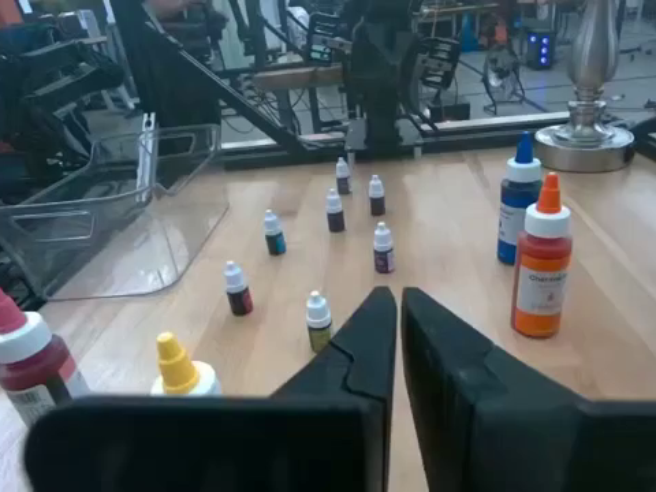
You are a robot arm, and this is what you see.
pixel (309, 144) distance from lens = 74.5 cm.
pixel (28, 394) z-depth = 24.6 cm.
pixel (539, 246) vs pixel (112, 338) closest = Pixel (539, 246).
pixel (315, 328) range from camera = 32.4 cm.
